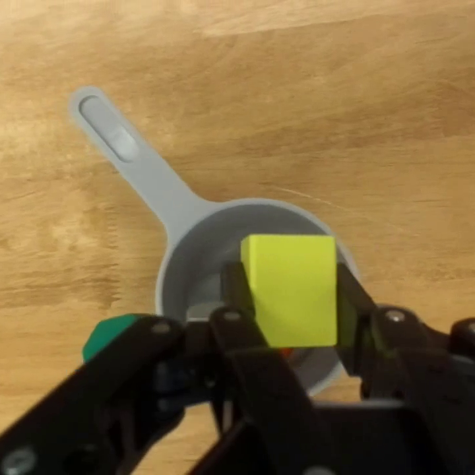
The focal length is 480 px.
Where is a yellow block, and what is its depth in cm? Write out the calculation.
Location: (289, 261)
Edges: (288, 235), (288, 347)
Size in pixels = 347 - 235 = 112 px
Actual size: about 3.5 cm
Depth = focal length * actual size / size in pixels = 480 * 3.5 / 112 = 15.0 cm
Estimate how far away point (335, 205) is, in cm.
26.3
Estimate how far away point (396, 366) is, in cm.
10.0
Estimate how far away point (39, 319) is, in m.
0.27
